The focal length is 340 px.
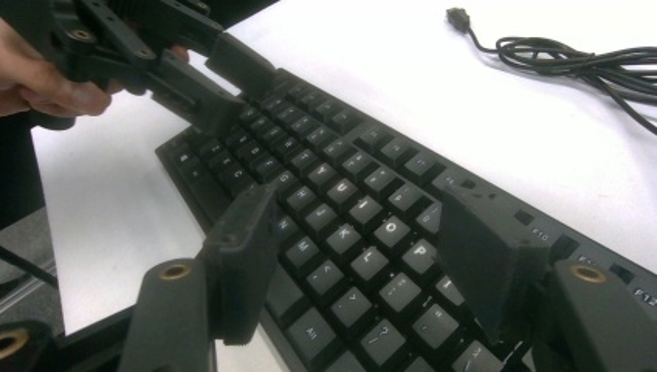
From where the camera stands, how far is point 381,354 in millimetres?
129

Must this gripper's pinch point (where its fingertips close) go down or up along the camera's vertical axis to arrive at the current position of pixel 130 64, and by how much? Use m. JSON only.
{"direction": "up", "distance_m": 0.061}

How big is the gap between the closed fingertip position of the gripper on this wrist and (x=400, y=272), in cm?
5.5

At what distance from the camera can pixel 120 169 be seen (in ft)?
0.930

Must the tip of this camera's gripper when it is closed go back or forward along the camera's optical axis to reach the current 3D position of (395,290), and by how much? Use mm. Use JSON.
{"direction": "forward", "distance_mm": 30}

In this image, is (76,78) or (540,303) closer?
(540,303)

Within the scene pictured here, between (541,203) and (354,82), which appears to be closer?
(541,203)

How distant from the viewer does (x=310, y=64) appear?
32.8 centimetres

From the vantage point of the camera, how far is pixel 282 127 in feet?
0.794

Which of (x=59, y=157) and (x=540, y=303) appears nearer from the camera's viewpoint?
(x=540, y=303)

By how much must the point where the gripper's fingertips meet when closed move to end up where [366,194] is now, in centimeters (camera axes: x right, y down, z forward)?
(1.2, -0.2, 7.4)

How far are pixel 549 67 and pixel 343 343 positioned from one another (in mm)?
229

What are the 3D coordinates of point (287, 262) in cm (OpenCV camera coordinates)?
(-2.0, 3.9, 17.0)

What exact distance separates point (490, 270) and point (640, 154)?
6.88 inches

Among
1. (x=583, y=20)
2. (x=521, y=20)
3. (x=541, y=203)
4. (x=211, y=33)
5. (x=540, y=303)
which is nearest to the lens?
(x=540, y=303)

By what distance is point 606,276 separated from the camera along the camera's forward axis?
0.063 m

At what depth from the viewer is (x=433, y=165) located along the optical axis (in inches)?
7.09

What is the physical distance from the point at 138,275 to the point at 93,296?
1.15 inches

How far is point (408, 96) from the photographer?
26.1 centimetres

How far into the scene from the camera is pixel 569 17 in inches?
11.04

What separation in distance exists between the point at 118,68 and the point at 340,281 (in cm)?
13.6

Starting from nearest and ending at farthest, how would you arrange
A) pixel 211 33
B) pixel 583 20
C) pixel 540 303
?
pixel 540 303
pixel 211 33
pixel 583 20

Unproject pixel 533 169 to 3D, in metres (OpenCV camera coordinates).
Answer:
(0.117, -0.009, 0.191)

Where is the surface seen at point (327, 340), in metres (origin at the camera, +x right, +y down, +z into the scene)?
(0.000, 0.063, 0.137)

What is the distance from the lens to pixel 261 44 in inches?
15.09

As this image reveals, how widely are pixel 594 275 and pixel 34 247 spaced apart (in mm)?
1599

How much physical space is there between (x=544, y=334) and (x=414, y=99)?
21.3 centimetres
